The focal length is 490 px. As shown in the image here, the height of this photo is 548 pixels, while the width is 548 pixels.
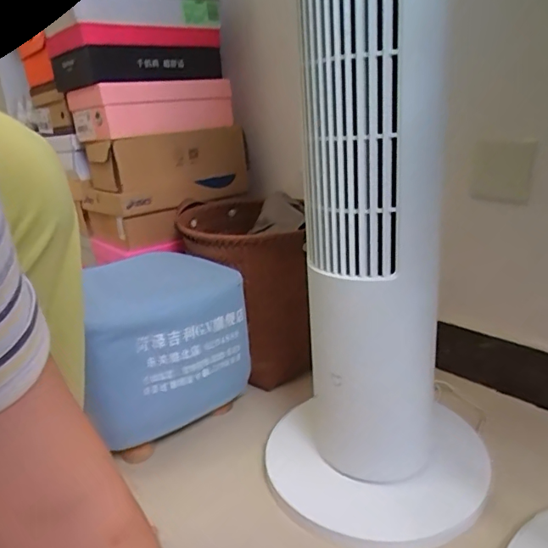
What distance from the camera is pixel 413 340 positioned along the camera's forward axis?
57.1 centimetres

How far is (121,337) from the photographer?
0.636m

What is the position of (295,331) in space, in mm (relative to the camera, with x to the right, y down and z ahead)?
(32, 85, 729)

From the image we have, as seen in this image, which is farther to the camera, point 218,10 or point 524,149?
point 218,10

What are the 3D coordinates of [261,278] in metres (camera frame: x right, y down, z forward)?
(-0.019, 0.007, 0.752)

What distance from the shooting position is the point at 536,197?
76.6cm

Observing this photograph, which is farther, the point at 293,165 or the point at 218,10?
the point at 218,10

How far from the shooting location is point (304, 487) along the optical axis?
593mm

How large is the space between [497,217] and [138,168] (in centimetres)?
67.6

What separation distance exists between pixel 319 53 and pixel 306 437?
464 millimetres

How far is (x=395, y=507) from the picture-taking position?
549 mm

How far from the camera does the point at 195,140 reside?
103.5 centimetres

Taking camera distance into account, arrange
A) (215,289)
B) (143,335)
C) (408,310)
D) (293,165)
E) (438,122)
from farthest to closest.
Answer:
(293,165)
(215,289)
(143,335)
(408,310)
(438,122)

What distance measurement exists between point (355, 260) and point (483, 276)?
0.569 meters

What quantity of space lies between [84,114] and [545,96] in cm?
82.8

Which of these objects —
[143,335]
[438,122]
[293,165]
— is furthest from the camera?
[293,165]

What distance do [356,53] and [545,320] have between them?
659 millimetres

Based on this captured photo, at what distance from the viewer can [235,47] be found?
3.613 feet

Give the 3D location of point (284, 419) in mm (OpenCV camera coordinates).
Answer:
(15, 205, 688)

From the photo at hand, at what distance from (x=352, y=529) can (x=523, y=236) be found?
563 millimetres

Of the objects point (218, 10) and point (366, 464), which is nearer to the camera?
point (366, 464)

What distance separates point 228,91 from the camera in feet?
3.558

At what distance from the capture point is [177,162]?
1015mm
